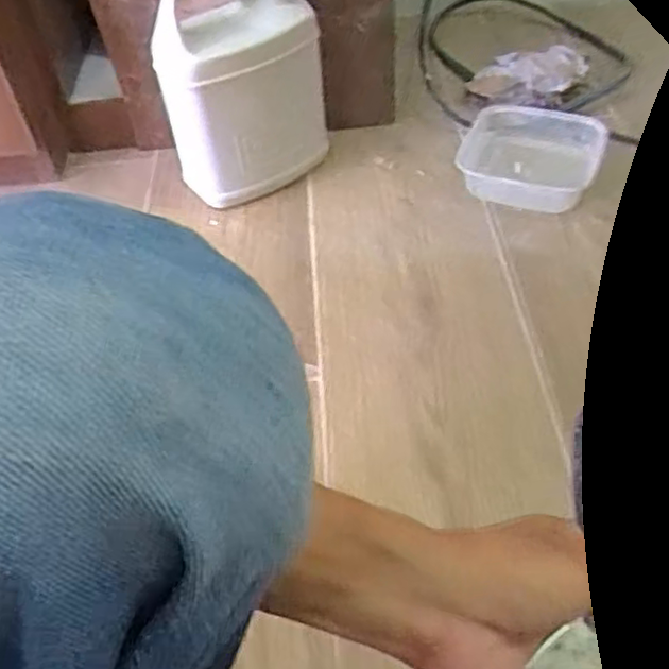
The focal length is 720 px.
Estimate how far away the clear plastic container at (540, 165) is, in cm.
91.6
